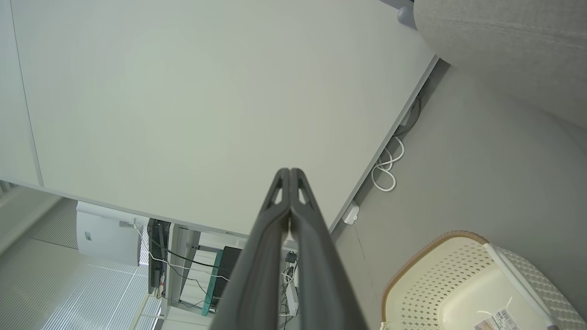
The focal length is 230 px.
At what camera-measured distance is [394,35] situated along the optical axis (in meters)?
0.62

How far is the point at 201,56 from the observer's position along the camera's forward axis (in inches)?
24.37

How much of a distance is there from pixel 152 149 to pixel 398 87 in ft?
2.74

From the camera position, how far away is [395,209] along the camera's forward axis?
29.68 inches

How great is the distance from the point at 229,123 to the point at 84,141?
1.634ft

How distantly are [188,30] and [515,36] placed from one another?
0.66 m

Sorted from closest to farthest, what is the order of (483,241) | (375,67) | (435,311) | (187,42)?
1. (483,241)
2. (435,311)
3. (187,42)
4. (375,67)

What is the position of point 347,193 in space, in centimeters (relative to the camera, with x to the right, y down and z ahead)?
(22.5, 12.1, 90.7)

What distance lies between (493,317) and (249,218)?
0.79 metres

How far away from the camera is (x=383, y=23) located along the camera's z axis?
0.60 meters

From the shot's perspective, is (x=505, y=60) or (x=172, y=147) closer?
(x=505, y=60)

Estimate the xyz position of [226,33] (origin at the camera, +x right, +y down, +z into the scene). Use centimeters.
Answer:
(-17.6, -35.0, 59.3)

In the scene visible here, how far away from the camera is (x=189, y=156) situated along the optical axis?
78.1 centimetres

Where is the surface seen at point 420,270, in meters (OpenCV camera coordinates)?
(0.266, 0.221, 0.453)

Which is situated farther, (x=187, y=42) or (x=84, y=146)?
(x=84, y=146)

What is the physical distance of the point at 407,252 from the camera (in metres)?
0.66

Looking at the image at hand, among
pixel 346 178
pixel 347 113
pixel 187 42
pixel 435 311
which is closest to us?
pixel 435 311

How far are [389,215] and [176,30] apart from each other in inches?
33.93

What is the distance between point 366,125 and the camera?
755 millimetres

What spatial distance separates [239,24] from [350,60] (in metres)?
0.32

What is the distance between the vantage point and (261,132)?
74.9 centimetres

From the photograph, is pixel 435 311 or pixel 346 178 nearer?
pixel 435 311

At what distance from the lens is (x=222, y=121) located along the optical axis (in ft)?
2.37
